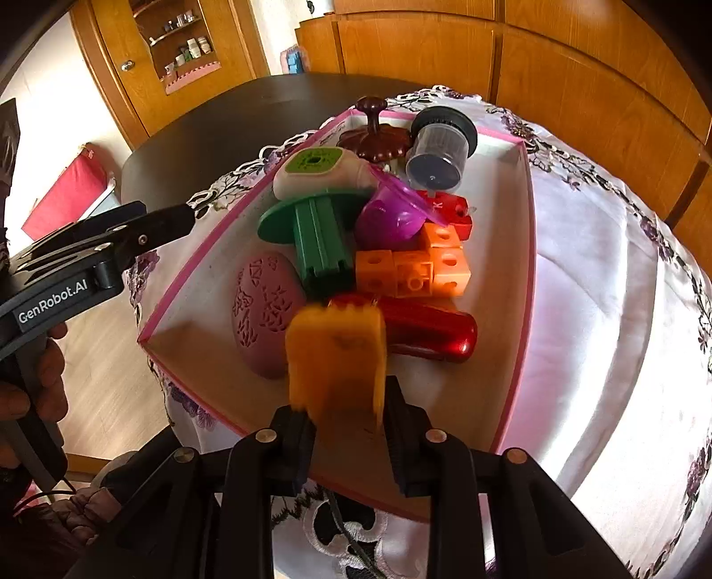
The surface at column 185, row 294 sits 15.1 centimeters from the camera.
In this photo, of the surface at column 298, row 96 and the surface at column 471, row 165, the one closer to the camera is the surface at column 471, row 165.
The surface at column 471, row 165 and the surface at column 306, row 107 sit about 29.1 centimeters from each other.
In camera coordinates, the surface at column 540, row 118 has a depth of 28.0 centimeters.
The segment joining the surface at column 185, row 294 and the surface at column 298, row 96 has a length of 44.9 centimeters.
